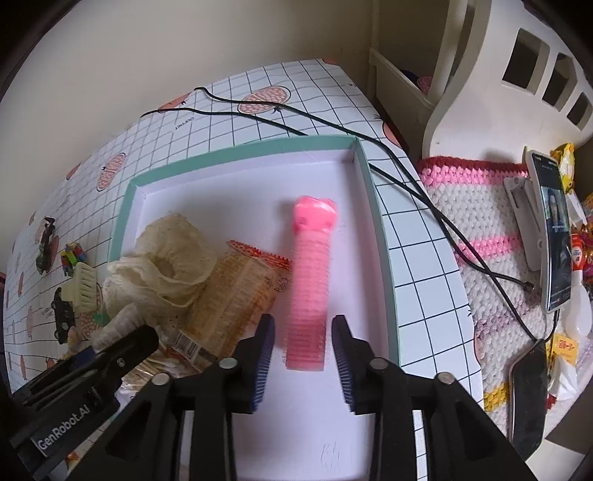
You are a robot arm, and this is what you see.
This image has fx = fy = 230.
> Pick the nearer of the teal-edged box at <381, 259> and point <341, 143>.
The teal-edged box at <381, 259>.
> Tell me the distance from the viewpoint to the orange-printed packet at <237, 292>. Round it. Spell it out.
Fourteen centimetres.
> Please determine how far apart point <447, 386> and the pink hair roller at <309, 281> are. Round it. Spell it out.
Nine centimetres.
